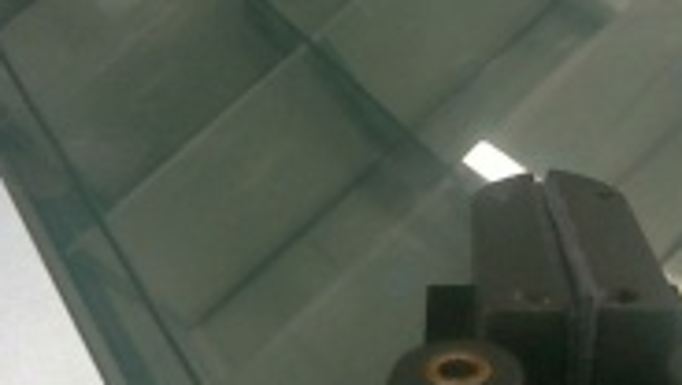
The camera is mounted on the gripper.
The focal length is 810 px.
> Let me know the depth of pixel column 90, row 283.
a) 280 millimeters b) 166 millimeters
b
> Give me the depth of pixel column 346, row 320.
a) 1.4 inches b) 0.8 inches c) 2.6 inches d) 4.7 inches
d
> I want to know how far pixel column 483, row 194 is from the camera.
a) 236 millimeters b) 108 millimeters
b
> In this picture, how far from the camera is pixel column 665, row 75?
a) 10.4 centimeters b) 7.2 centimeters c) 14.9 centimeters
c
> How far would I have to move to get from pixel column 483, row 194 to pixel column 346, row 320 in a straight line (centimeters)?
2.8 centimeters
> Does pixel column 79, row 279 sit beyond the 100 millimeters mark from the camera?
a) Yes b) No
a
